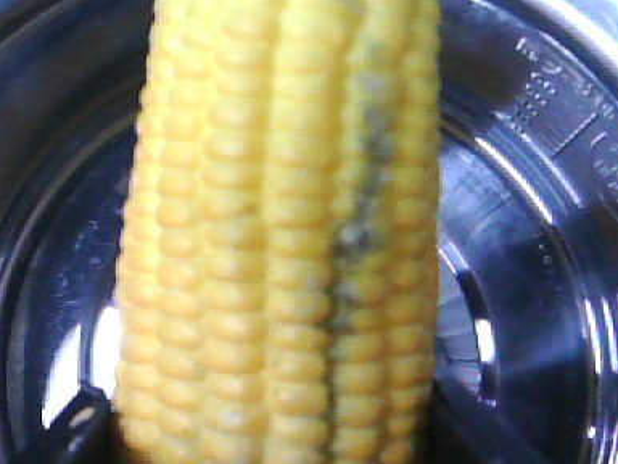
**From the camera, how far is pixel (x=174, y=147)? Reply in plain English.**
Its depth is about 10.0 cm.

**camera to pixel (x=539, y=12) distance pls
Reply in plain English.**
The camera is 18.1 cm from pixel (x=539, y=12).

**Identify whichever of pixel (x=271, y=321) and pixel (x=461, y=343) lies farther from the camera. Reply in plain English.**
It's pixel (x=461, y=343).

**Tell me the distance between the camera and pixel (x=131, y=360). Reply in plain English.**
About 10.3 cm.

